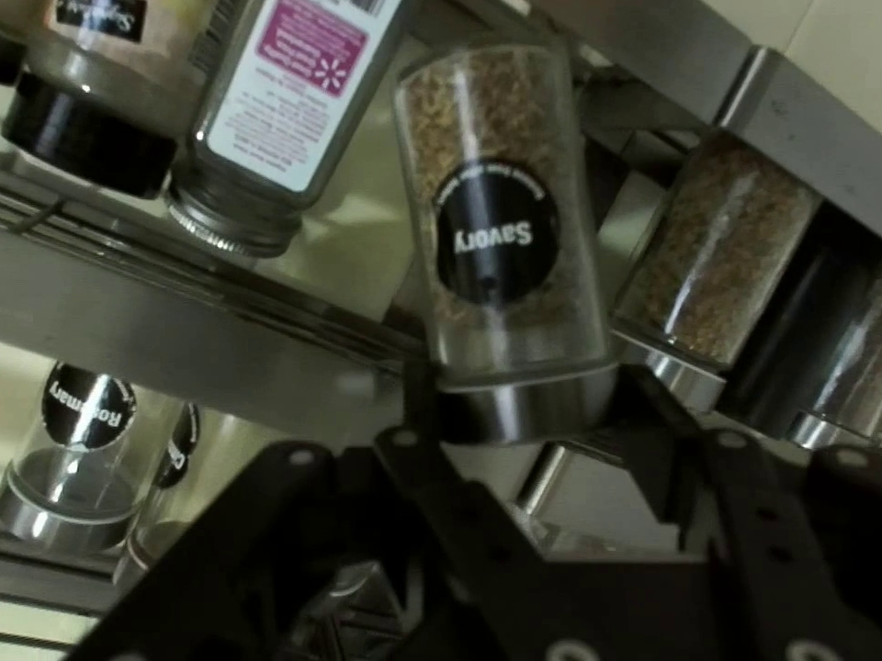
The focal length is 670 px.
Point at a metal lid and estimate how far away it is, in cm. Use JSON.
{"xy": [515, 418], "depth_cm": 14.3}
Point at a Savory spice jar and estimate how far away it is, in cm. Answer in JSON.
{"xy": [496, 229], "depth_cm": 14.5}
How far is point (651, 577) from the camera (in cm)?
9.2
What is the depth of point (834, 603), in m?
0.076
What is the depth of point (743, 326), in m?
0.215
